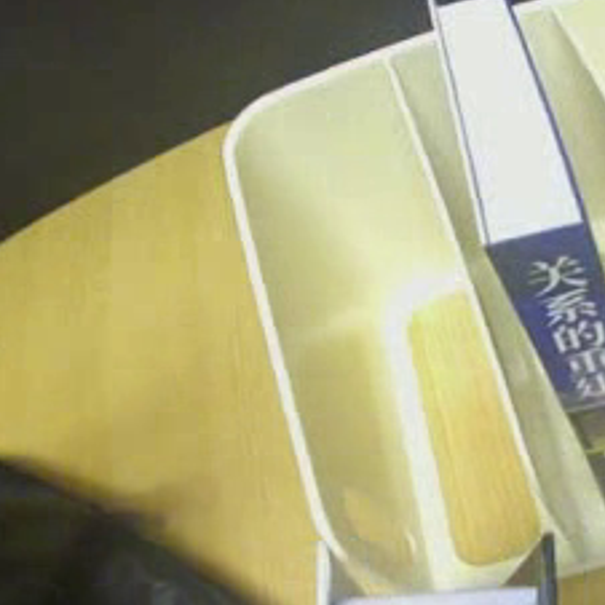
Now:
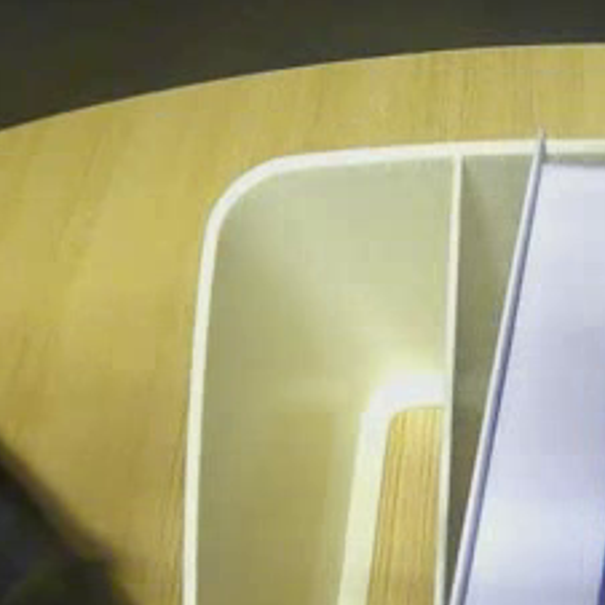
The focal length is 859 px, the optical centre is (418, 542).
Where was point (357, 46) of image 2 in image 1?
[274, 88]
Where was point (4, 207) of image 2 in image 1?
[21, 299]
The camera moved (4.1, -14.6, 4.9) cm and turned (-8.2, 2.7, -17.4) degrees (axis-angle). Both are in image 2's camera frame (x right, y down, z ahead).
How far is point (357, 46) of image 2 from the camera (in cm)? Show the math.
Match in image 1: (274, 88)
Lens distortion: too large to triangulate
Depth ≈ 49.4 cm
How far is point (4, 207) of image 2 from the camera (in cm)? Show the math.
Match in image 1: (21, 299)
Lens distortion: too large to triangulate
Depth ≈ 56.3 cm
